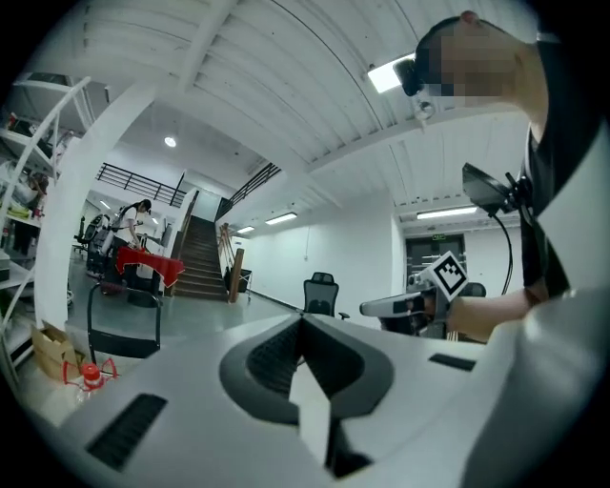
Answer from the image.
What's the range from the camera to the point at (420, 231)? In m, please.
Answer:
3.522 m
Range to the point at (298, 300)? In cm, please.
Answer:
328.1 cm
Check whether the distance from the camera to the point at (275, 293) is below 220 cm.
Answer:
no
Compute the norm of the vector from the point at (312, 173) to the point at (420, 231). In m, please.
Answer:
3.674 m
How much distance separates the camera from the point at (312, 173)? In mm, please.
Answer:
2121 mm
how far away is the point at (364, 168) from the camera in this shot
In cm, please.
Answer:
205.7 cm
